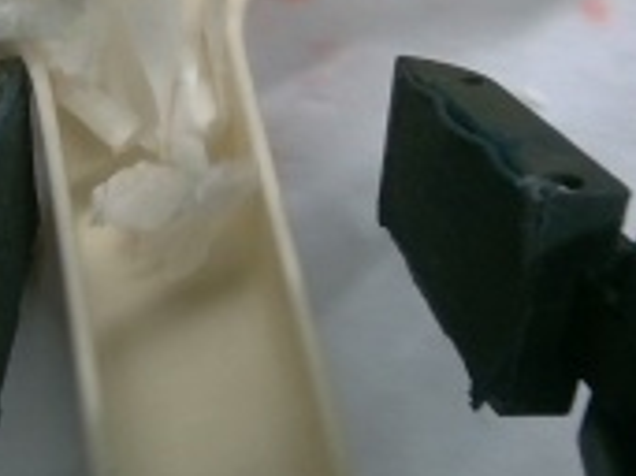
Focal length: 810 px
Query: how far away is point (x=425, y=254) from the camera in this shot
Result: 9.5 cm
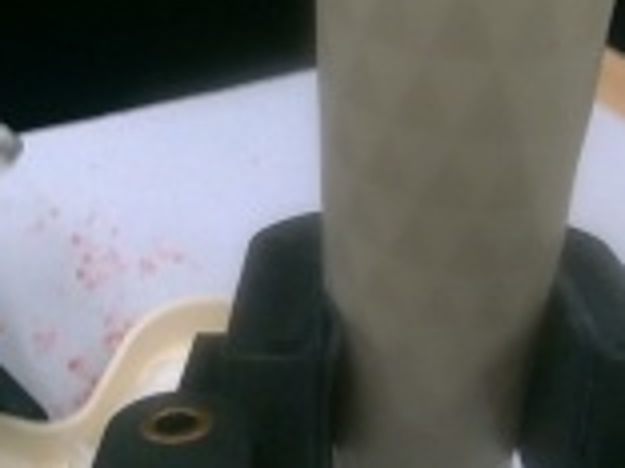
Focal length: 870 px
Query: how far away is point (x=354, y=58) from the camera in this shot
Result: 7.0 cm
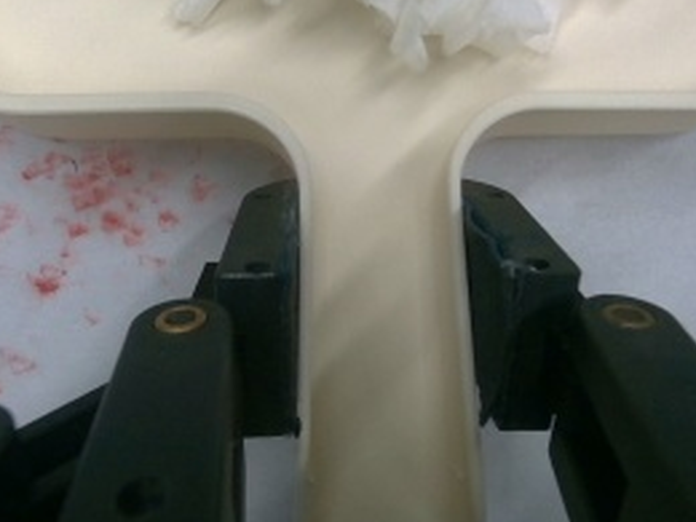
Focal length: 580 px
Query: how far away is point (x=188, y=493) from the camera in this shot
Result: 4.1 cm
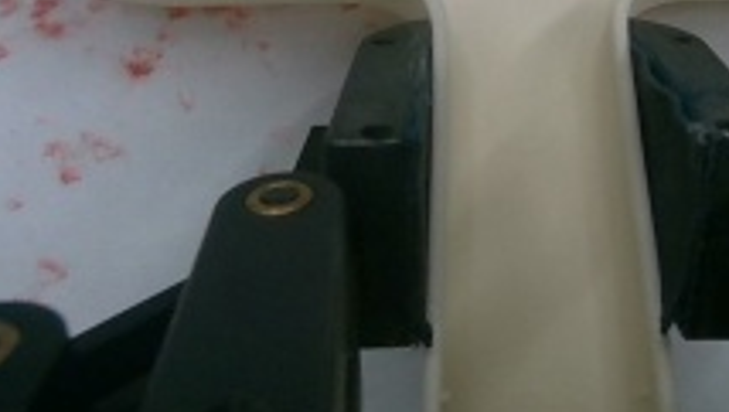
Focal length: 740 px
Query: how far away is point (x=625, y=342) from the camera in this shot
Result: 9.1 cm
